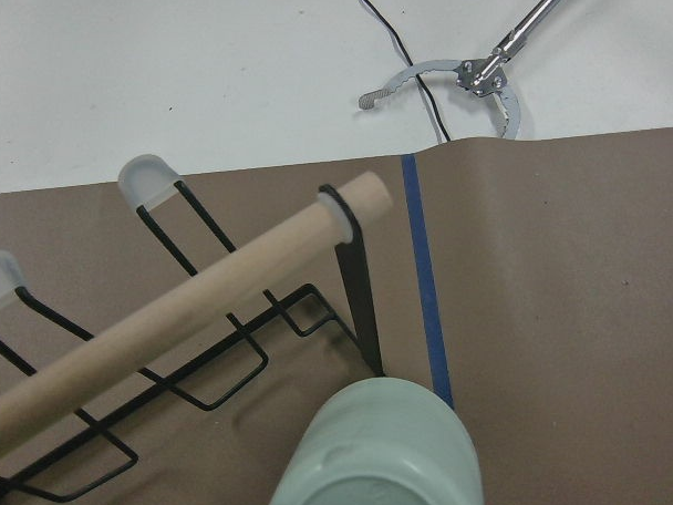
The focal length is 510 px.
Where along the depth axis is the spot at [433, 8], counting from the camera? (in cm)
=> 61.8 cm from the camera.
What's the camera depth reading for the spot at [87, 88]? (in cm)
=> About 60.8 cm.
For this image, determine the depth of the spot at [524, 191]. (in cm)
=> Estimated at 35.6 cm.
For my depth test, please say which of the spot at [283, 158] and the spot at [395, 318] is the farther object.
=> The spot at [283, 158] is further away.
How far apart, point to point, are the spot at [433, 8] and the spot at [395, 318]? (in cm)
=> Around 45.4 cm, point to point.
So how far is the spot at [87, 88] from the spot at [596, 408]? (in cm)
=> My estimate is 61.1 cm.
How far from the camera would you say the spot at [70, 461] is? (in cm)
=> Around 29.6 cm.
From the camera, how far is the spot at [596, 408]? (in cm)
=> Approximately 28.5 cm.
